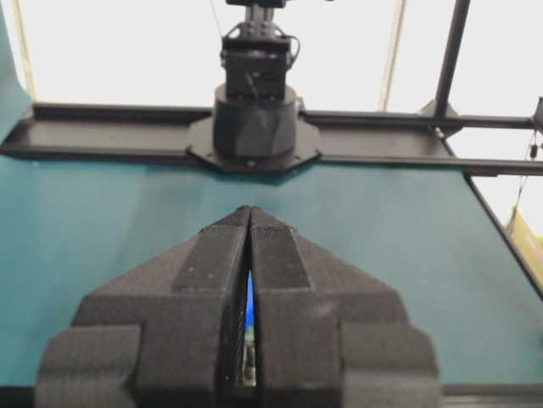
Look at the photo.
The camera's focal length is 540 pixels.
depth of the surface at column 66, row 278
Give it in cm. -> 53.2 cm
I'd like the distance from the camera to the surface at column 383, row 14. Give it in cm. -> 138.9 cm
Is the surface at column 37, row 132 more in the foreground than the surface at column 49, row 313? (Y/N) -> N
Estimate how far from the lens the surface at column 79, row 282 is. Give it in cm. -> 52.6 cm
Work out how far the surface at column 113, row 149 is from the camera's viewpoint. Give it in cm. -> 76.0 cm
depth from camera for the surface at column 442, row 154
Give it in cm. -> 77.4 cm
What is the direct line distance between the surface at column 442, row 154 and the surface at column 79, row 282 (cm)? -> 52.3 cm
